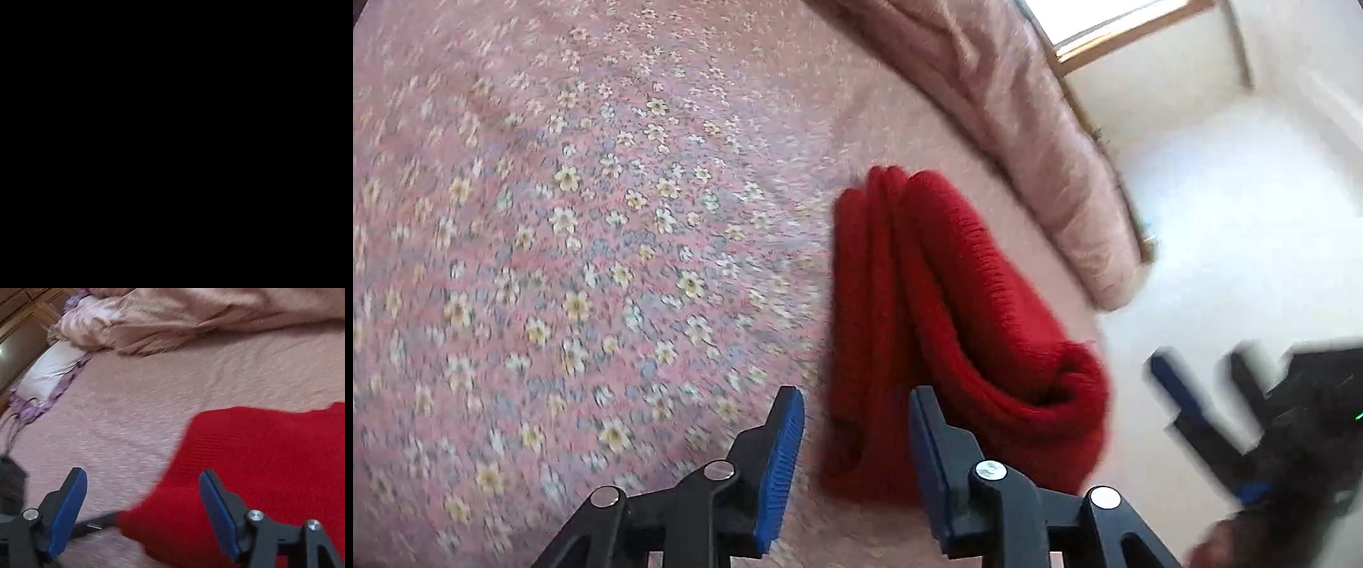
In this image, the pillow at x=53, y=373 is behind the spot at pixel x=175, y=343 by roughly 19.8cm.
Looking at the rumpled pink duvet at x=255, y=293 and the dark wooden headboard at x=10, y=325, what sits nearer the lens is the rumpled pink duvet.
The range from the camera to the spot at pixel x=13, y=466 is 19.3cm.
